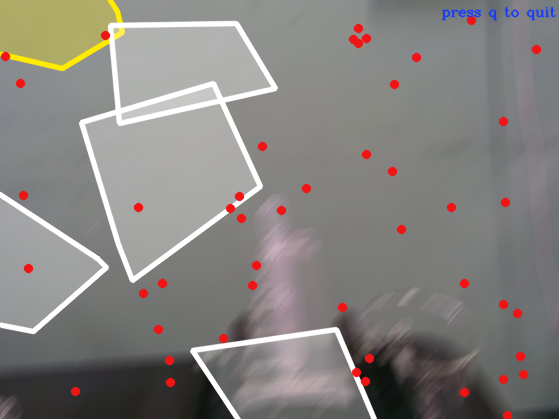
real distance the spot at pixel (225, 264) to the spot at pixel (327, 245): 9.5 in
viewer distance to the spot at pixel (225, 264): 31.5 in
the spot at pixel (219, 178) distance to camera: 28.6 in
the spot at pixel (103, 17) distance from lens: 24.3 in
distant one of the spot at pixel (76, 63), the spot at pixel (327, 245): the spot at pixel (327, 245)
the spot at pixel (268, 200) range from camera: 29.2 in
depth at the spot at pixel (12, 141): 27.3 in
